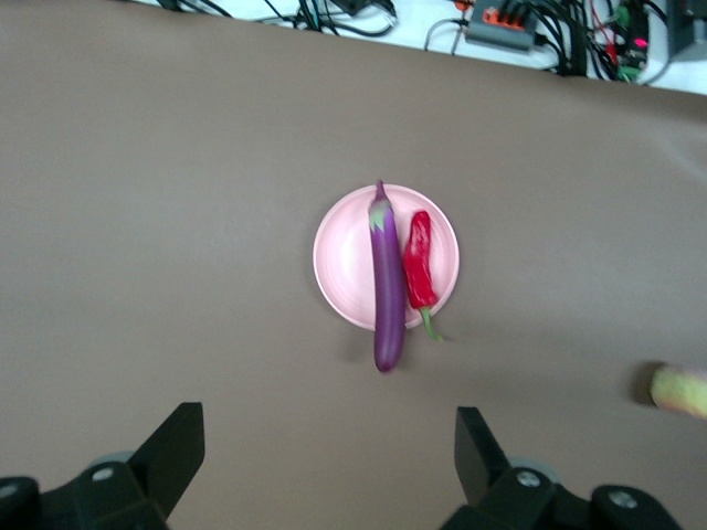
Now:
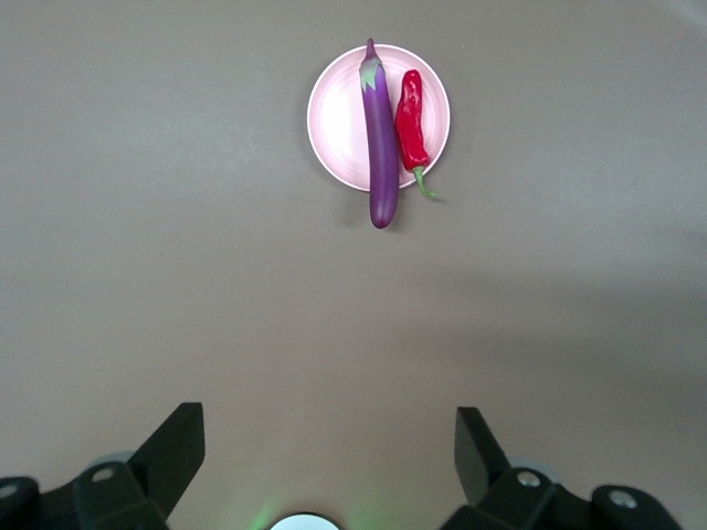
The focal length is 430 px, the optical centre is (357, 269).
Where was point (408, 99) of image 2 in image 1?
[416, 240]
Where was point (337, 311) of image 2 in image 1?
[334, 452]
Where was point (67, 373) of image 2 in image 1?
hidden
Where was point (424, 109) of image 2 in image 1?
[433, 250]
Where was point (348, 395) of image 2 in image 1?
out of view
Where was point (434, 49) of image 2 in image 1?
[443, 189]
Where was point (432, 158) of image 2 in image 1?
[439, 298]
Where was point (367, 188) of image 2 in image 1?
[372, 325]
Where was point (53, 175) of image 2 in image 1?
[51, 293]
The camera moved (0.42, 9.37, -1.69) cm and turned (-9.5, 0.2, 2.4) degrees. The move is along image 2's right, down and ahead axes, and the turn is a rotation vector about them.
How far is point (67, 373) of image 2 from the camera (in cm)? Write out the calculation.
In image 1: hidden, so can't triangulate
Depth by eye ≈ 68.5 cm
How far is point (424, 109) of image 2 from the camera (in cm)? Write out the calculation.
In image 1: (433, 250)
Lens distortion: small
Corrected for the turn = (433, 250) rotated by (9.5, -0.2, -2.4) degrees = (431, 174)
Parallax in y = 174 - 109 = 65 px
Pixels from centre = 174 - 269 = -95 px
Depth = (focal length * move down - pixels from centre * move ahead) / parallax = (430 * 9.37 - (-95) * (-1.69)) / 65 = (4029.1 - 160.55) / 65 = 3868.55 / 65 = 59.5 cm
